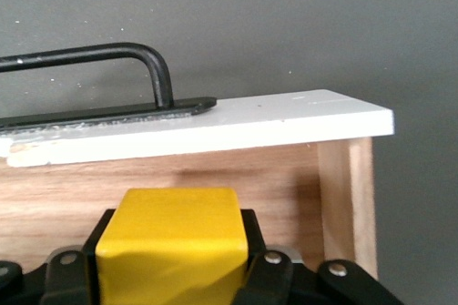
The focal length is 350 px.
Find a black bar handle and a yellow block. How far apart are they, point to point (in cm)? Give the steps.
Black bar handle: at (113, 51), depth ≈ 15.4 cm
Yellow block: at (171, 248), depth ≈ 11.2 cm
Difference in the image plane ≈ 7.5 cm
Depth difference = 15.4 - 11.2 = 4.2 cm
Distance = √(difference in the image plane² + depth difference²) = √(7.5² + 4.2²) = 8.6 cm
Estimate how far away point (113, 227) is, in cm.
12.1
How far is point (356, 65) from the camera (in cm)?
29.7
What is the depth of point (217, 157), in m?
0.190
